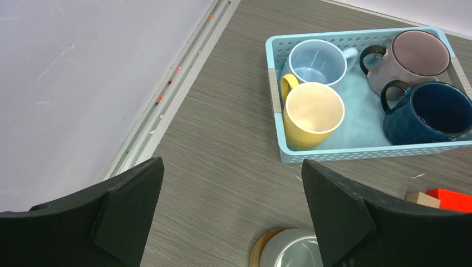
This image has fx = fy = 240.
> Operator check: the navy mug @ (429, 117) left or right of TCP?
From what I can see, right.
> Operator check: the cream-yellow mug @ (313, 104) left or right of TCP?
From what I can see, right.
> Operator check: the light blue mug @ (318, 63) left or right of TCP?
From what I can see, right.
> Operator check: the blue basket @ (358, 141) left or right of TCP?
From what I can see, right.
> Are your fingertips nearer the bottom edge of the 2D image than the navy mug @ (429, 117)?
Yes.
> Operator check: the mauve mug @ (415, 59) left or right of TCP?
From what I can see, right.
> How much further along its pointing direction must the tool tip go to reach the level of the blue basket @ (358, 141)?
Approx. 173 mm.
